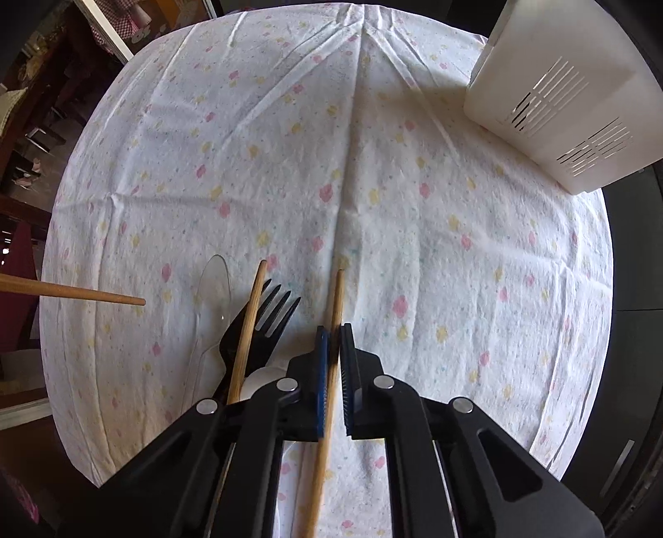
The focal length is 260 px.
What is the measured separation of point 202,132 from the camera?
148 mm

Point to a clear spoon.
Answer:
(214,289)

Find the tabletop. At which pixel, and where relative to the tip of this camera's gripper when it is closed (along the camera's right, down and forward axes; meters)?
(373, 186), offset (0.025, -0.087, 0.012)

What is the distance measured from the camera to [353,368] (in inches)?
3.49

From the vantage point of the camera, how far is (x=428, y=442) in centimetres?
5.0

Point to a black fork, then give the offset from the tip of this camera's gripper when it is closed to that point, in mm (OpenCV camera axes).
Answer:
(265, 327), offset (-34, -8, 0)

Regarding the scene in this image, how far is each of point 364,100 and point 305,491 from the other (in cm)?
26.8

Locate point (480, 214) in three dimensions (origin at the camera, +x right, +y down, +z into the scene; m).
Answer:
(0.096, -0.037, 0.139)

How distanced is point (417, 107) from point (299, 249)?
0.134 m

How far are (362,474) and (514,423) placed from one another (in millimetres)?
114

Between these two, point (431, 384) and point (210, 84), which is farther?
point (210, 84)

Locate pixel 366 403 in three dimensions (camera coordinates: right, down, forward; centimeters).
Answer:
(1.2, 4.1, 7.3)

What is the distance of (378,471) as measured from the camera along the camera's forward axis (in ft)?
0.400

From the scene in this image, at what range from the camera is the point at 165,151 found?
0.484 feet

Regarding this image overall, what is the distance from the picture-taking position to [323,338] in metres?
0.114

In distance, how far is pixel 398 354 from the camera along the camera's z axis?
0.131 metres

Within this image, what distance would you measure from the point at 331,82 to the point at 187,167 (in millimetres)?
121

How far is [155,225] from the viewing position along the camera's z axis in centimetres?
14.1

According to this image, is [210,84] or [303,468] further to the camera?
[210,84]
